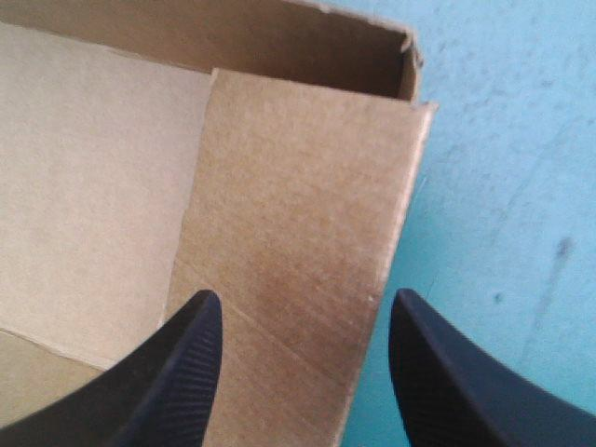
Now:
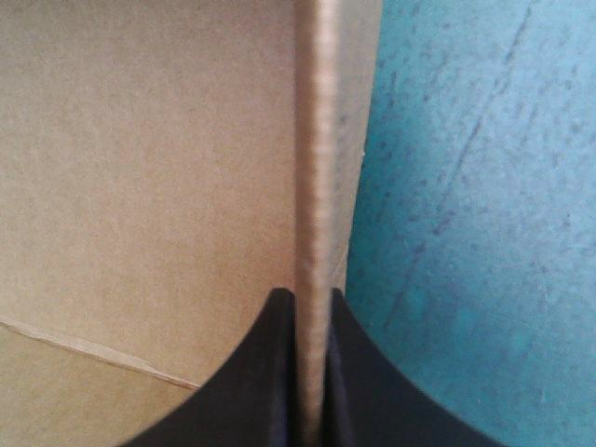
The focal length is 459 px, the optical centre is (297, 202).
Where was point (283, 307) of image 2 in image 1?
on the gripper
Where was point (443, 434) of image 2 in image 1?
on the gripper
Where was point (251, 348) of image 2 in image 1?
on the gripper
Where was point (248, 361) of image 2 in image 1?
on the gripper
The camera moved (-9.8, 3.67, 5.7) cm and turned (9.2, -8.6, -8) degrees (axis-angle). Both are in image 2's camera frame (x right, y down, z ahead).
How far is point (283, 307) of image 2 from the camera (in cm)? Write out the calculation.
Match in image 1: it moves with the camera, so can't triangulate
Depth by eye: about 10.5 cm
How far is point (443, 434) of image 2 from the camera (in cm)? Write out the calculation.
Match in image 1: it moves with the camera, so can't triangulate
Depth by eye: about 6.1 cm
